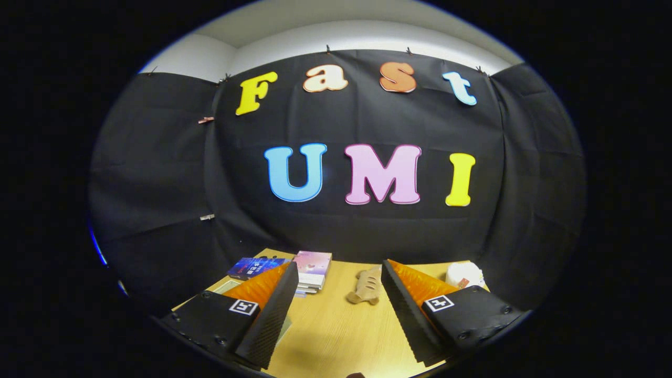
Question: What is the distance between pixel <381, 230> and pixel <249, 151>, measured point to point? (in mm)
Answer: 888 millimeters

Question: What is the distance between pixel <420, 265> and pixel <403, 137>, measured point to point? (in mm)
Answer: 694 millimeters

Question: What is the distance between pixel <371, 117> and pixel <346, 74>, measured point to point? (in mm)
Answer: 327 millimeters

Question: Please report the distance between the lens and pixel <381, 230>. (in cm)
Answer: 80.2 centimeters

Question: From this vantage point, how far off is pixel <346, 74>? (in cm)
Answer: 67.6 centimeters

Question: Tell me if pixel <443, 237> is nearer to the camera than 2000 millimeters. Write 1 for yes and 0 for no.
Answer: 1

